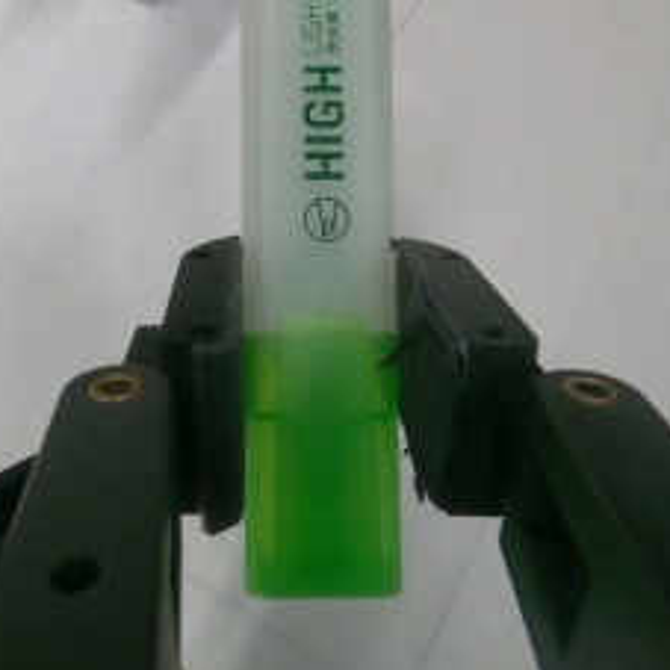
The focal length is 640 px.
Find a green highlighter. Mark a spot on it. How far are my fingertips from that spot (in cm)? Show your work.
Where the fingertips would meet: at (303, 326), depth: about 10.8 cm
Green highlighter: at (320, 296), depth: about 9.0 cm
Ahead = object depth - fingertip depth = 9.0 - 10.8 = -1.8 cm
Right of the fingertips: about 0.2 cm
Down from the fingertips: about -0.3 cm
Straight-line distance = sqrt(ahead^2 + right^2 + down^2) = sqrt((-1.8)^2 + 0.2^2 + (-0.3)^2) = 1.8 cm
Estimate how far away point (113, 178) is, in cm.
19.4
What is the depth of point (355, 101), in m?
0.093
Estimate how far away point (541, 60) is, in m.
0.217
